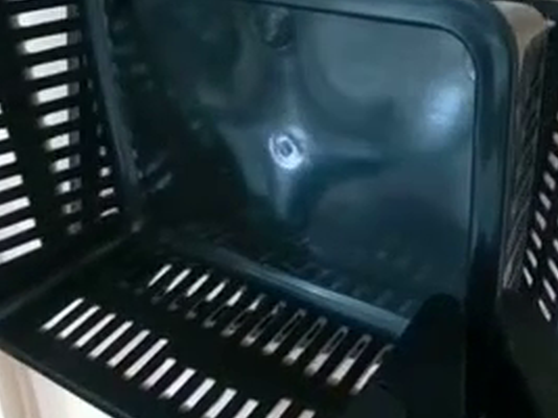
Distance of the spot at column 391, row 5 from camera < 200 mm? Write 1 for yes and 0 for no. 1
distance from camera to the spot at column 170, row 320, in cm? approximately 20.0 cm
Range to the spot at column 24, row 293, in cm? approximately 20.5 cm
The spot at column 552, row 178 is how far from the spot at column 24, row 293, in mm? approximately 154 mm
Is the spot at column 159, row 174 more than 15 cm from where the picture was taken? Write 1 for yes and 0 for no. 1
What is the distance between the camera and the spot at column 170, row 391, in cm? approximately 18.1 cm
